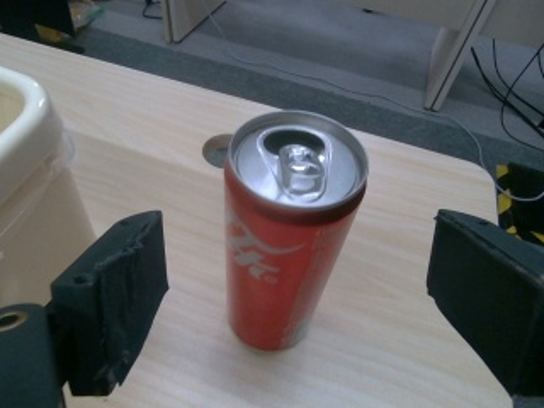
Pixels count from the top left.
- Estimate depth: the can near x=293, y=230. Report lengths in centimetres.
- 13.4 cm
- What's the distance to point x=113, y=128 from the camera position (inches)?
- 14.1 in
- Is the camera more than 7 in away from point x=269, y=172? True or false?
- false
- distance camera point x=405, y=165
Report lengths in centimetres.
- 36.5 cm
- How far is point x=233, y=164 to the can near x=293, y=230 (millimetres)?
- 33 mm
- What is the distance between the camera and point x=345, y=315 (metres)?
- 0.259 m
